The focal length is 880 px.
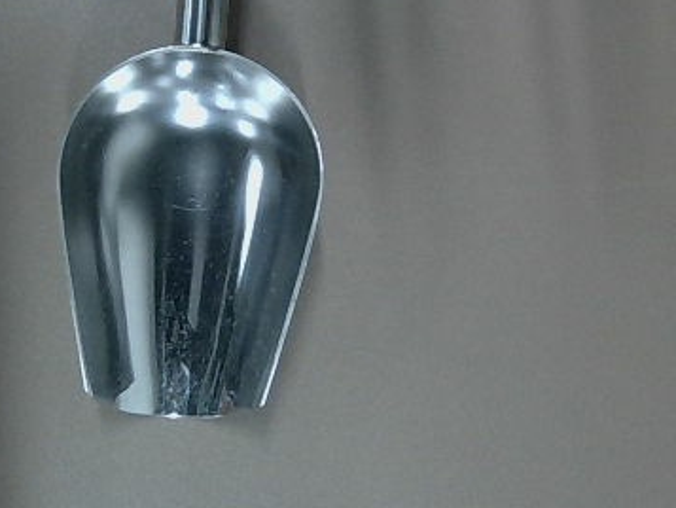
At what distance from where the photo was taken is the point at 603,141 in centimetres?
38.4

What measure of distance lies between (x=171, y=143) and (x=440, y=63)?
0.412 feet

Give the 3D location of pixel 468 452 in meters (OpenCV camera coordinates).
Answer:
(0.054, 0.083, 0.378)

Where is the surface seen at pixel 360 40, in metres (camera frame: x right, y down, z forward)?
(0.009, -0.089, 0.365)

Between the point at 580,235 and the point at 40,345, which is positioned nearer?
the point at 40,345

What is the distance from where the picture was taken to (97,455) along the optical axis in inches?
13.86

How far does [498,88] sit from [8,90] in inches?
8.01

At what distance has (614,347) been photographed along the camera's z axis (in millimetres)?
388

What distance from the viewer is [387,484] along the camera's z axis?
0.37 m

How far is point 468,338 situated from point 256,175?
0.394 ft

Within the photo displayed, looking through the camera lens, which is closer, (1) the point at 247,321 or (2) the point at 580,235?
(1) the point at 247,321

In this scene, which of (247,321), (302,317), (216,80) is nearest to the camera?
(216,80)

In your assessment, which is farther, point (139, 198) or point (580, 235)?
point (580, 235)

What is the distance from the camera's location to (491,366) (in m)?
0.38

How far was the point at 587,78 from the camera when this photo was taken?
0.38m

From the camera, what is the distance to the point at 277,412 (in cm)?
36.4

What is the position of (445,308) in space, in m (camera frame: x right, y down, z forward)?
(0.045, 0.022, 0.375)

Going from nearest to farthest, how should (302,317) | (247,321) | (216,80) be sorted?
(216,80) → (247,321) → (302,317)

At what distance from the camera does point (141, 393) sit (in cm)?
34.0

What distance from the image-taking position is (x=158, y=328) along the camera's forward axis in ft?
1.09

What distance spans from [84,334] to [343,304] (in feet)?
0.35

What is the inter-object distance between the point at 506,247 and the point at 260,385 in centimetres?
12.0
